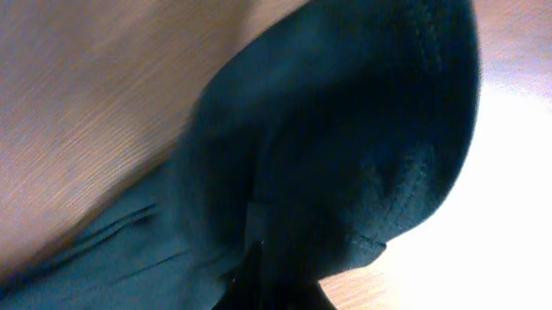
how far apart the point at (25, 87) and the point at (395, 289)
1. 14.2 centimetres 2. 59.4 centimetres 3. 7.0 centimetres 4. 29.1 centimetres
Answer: 4. 29.1 centimetres
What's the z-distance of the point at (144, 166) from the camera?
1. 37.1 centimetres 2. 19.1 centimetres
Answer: 2. 19.1 centimetres
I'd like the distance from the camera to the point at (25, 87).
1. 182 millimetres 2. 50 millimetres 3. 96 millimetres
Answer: 1. 182 millimetres
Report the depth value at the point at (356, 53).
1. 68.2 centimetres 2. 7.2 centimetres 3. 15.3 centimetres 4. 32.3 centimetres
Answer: 3. 15.3 centimetres
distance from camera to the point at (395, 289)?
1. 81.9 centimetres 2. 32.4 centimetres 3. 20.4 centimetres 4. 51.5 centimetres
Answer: 3. 20.4 centimetres
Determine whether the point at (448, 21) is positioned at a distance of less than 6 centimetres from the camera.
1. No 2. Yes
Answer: 1. No
